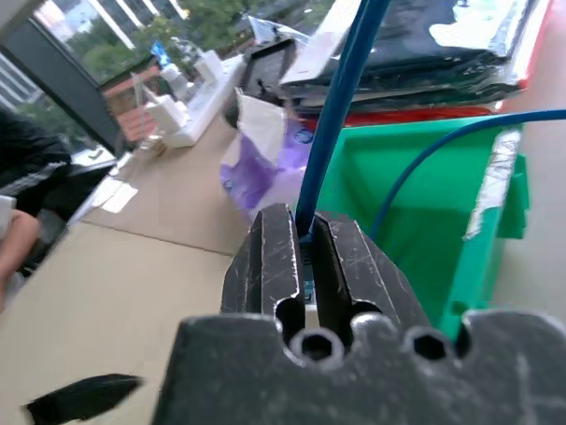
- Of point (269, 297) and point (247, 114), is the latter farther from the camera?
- Yes.
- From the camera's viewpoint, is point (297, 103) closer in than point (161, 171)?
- Yes.
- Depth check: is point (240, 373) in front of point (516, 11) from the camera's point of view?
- Yes.
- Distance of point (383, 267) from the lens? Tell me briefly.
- Approximately 72 millimeters.
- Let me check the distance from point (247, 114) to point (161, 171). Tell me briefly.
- Close to 322 millimeters.
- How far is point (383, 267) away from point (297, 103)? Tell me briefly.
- It's about 314 millimeters.
